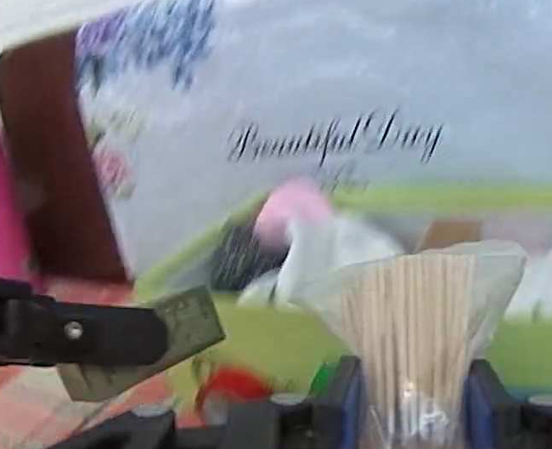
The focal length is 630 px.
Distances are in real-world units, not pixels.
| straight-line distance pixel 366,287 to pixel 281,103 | 0.327 meters |
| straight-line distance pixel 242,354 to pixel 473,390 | 0.237 meters |
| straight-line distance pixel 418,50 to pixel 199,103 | 0.181 meters |
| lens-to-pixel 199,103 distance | 0.486 meters |
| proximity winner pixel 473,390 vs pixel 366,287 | Pixel 473,390 |
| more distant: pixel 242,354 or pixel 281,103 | Pixel 281,103 |
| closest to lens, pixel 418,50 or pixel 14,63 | Pixel 418,50 |
